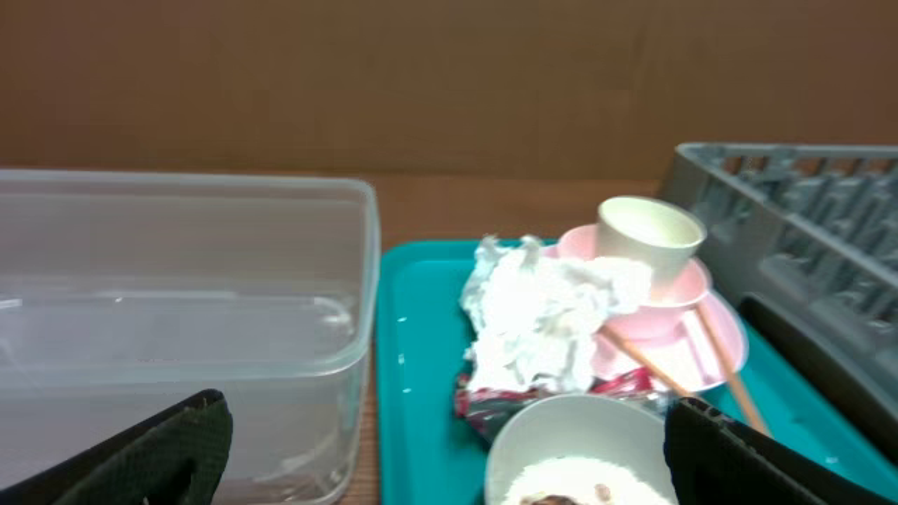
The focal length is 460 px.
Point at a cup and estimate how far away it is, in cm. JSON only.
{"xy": [653, 233], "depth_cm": 34.4}
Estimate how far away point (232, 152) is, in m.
0.554
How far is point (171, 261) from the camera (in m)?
0.355
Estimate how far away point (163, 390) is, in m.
0.185
